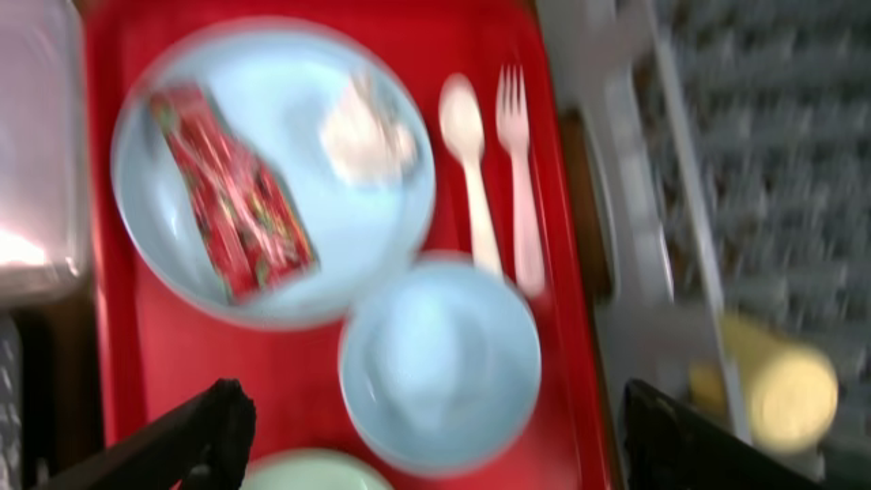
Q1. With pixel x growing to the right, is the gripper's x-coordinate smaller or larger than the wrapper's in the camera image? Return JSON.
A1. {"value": "larger"}

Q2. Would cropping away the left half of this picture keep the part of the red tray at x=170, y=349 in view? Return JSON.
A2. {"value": "no"}

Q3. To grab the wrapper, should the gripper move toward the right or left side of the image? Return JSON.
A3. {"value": "left"}

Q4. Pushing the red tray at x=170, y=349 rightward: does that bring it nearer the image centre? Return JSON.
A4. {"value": "yes"}

